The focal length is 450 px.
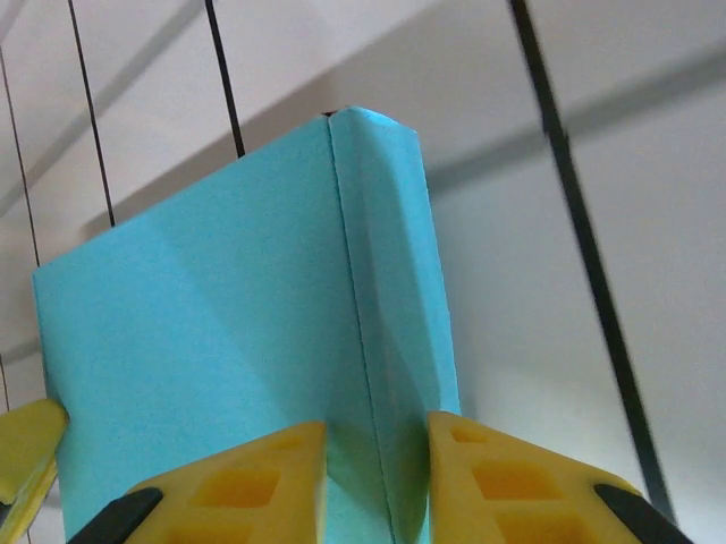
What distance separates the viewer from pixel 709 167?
3.29 inches

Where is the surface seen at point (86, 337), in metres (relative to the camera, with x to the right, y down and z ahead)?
(-0.109, 0.024, 0.176)

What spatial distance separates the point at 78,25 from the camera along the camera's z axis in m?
0.224

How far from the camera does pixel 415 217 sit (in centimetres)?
10.5

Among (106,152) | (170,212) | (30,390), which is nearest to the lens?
(170,212)

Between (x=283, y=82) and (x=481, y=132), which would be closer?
(x=481, y=132)

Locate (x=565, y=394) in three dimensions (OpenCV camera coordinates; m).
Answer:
(0.046, 0.027, 0.101)

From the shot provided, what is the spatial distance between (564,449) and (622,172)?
0.062 meters

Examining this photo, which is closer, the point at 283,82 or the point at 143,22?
the point at 283,82

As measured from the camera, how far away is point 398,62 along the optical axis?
0.120 meters

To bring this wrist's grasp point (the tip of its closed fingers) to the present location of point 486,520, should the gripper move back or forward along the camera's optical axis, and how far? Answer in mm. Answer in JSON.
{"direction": "back", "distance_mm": 37}

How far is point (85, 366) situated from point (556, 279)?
17.7cm

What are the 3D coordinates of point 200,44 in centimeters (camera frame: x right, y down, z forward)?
(-6.2, -8.9, 16.9)

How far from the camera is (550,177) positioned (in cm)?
10.0

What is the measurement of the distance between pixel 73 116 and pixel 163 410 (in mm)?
182

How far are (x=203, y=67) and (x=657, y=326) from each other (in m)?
0.170

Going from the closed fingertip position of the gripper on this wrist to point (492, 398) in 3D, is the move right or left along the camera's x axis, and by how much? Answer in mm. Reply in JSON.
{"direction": "right", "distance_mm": 30}

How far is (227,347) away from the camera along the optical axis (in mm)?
119

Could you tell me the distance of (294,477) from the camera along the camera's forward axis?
0.067 meters

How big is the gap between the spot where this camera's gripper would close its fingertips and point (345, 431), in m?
0.006

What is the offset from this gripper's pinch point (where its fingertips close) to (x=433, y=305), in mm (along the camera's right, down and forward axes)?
(15, -28, 15)

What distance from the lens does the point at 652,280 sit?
3.54 inches

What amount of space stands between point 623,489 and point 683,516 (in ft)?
0.144

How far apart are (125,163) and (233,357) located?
0.139 m

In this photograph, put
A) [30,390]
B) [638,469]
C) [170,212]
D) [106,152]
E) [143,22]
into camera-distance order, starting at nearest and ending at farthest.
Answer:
[638,469] < [170,212] < [143,22] < [106,152] < [30,390]

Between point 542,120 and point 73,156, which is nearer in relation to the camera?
point 542,120

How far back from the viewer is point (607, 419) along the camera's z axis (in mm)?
96
